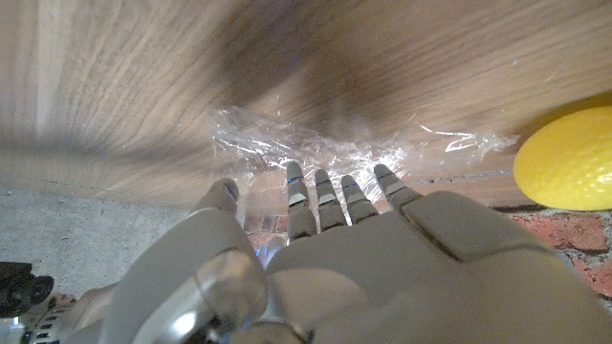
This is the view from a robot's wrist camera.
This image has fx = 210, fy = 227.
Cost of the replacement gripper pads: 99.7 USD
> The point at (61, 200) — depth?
About 61.2 cm from the camera.
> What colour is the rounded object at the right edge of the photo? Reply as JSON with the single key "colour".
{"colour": "yellow"}
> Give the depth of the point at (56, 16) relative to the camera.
Somewhere near 9.4 cm.
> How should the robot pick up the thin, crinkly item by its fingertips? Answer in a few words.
Pinch a raised fold gently
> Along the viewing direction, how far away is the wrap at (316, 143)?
About 17.5 cm from the camera.
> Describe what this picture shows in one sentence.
A grey robotic hand reaches towards a crumpled piece of clear plastic on a wood-grain surface, with a rounded yellow object to the right.
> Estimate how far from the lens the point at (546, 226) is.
The point at (546, 226) sits about 40.0 cm away.
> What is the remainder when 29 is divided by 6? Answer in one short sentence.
The remainder is 5.
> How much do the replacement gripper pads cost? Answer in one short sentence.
The replacement gripper pads cost 99.7 USD.
